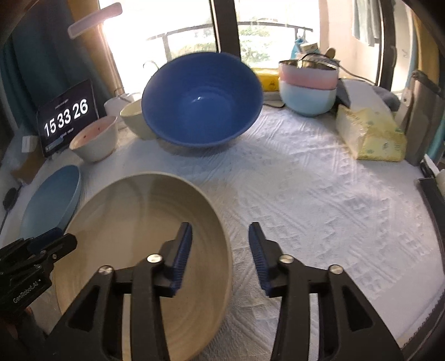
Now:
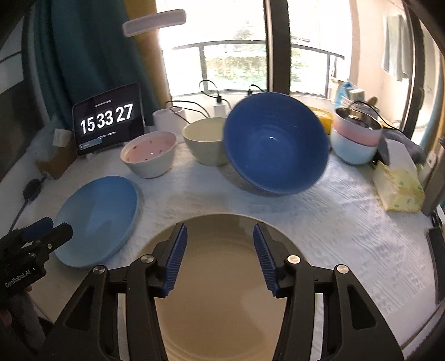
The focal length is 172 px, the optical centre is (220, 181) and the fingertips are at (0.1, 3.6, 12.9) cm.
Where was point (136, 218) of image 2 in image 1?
[78, 199]
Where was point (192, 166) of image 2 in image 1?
[134, 143]
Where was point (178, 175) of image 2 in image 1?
[121, 153]
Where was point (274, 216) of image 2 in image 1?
[203, 175]
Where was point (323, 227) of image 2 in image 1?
[266, 182]
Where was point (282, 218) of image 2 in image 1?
[213, 175]
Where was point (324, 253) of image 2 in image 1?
[267, 212]
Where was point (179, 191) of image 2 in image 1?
[119, 167]
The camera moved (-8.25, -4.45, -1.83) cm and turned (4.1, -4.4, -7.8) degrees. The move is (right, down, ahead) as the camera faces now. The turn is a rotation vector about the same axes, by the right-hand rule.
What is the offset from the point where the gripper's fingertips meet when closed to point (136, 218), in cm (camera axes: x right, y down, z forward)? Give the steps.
In image 1: (78, 199)
Lens distortion: too large to triangulate
Estimated depth: about 24.9 cm
Right of the camera: about -13.4 cm
Down from the camera: about 6.0 cm
From the fingertips = (right, down, depth) - fingertips = (-13.4, 6.0, 24.9) - (0.1, 3.6, 12.9) = (-13.5, 2.4, 12.0) cm
Between the fingers? no
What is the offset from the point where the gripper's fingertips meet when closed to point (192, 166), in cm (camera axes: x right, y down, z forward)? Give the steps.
In image 1: (134, 143)
Lens distortion: too large to triangulate
Estimated depth: about 34.5 cm
Right of the camera = (x - centre x) * depth / focal length = (192 - 220) * 34.5 / 172 = -5.6 cm
Down from the camera = (y - centre y) * depth / focal length = (166 - 181) * 34.5 / 172 = -3.0 cm
From the fingertips = (right, down, depth) - fingertips = (-5.6, -3.0, 34.5) - (0.1, 3.6, 12.9) = (-5.7, -6.6, 21.6) cm
Between the fingers? no
